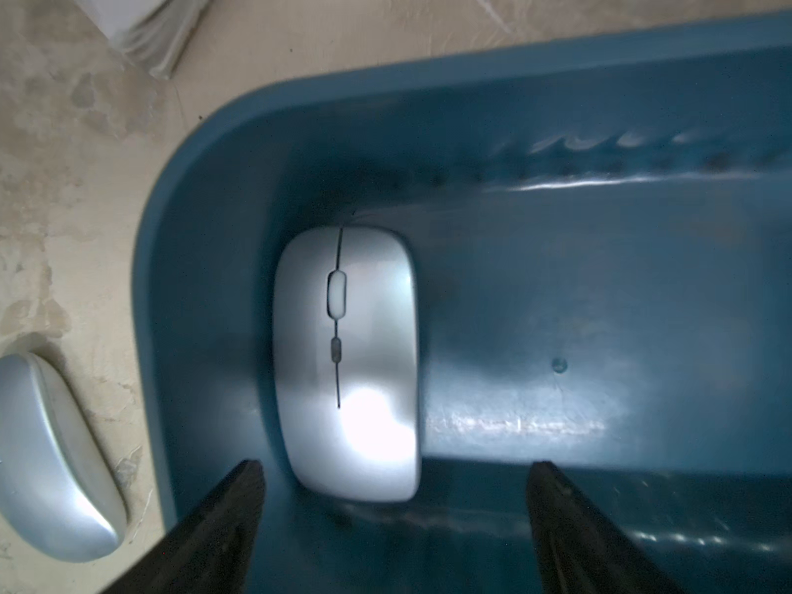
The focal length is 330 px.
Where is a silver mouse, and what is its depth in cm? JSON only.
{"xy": [343, 300], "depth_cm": 11.5}
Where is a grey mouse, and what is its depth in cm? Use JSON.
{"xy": [43, 469], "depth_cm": 15.4}
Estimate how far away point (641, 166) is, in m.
0.112
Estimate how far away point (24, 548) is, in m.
0.193
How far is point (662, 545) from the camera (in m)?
0.133
